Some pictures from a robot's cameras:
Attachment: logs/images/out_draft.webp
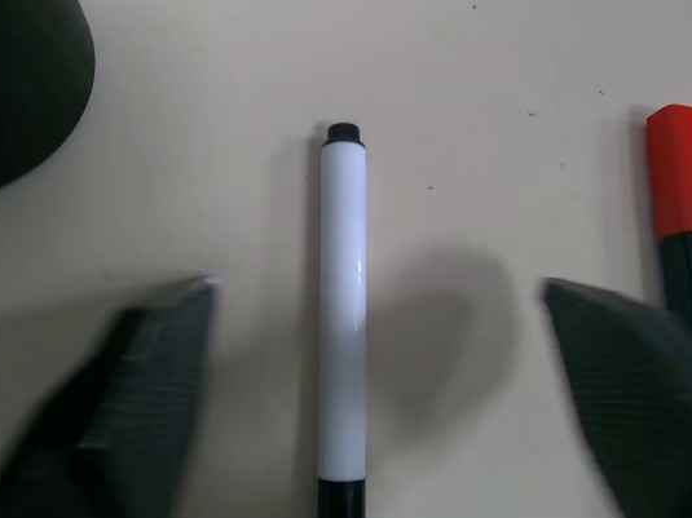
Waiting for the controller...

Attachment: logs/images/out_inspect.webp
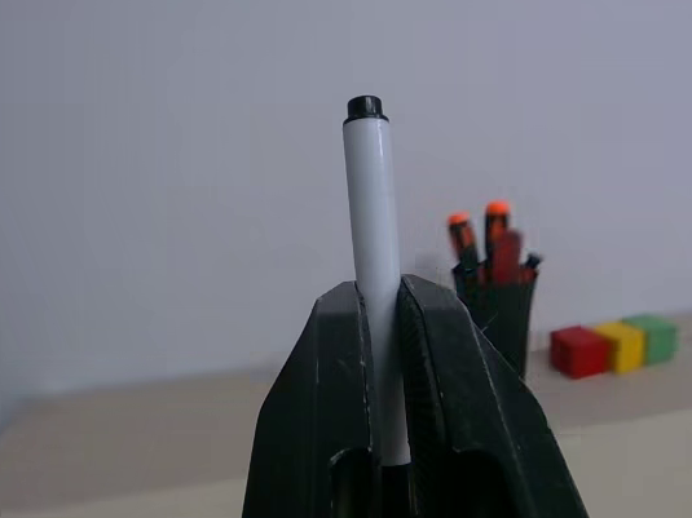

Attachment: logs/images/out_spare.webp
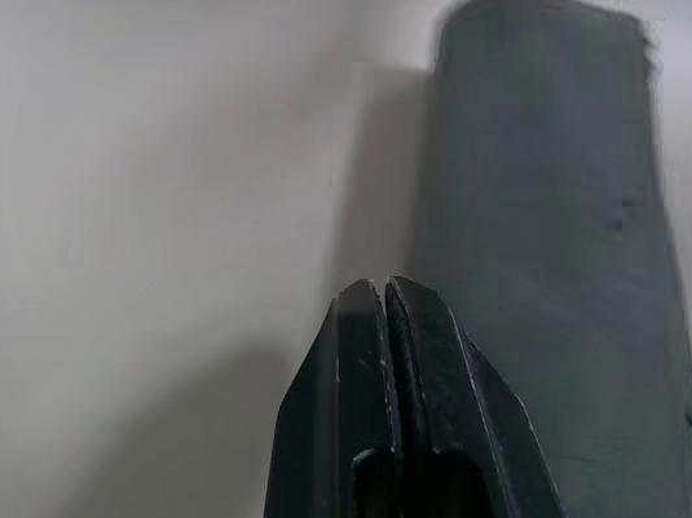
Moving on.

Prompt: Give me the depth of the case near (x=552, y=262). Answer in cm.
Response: From the viewpoint of this photo, the case near (x=552, y=262) is 10.8 cm away.

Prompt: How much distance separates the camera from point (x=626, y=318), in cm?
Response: Point (x=626, y=318) appears at a camera distance of 10.3 cm.

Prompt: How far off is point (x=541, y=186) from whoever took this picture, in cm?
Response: The depth at point (x=541, y=186) is 11.6 cm.

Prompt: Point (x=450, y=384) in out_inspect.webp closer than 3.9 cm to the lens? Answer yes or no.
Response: no

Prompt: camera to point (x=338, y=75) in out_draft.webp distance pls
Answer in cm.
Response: In camera coordinates, point (x=338, y=75) in out_draft.webp has a depth of 11.5 cm.

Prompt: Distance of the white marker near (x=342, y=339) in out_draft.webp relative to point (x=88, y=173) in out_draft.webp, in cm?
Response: The actual distance between point (x=88, y=173) in out_draft.webp and the white marker near (x=342, y=339) in out_draft.webp is close to 6.1 cm.

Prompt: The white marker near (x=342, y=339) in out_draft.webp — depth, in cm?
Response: The distance from the camera to the white marker near (x=342, y=339) in out_draft.webp comes out to 9.8 cm.

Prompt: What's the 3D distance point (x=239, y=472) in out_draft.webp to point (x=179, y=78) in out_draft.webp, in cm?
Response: The distance from point (x=239, y=472) in out_draft.webp to point (x=179, y=78) in out_draft.webp is 8.2 cm.

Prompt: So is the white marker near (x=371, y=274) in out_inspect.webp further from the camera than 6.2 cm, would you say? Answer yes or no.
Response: yes

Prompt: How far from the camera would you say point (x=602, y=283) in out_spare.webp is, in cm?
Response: The range from the camera to point (x=602, y=283) in out_spare.webp is 10.6 cm.

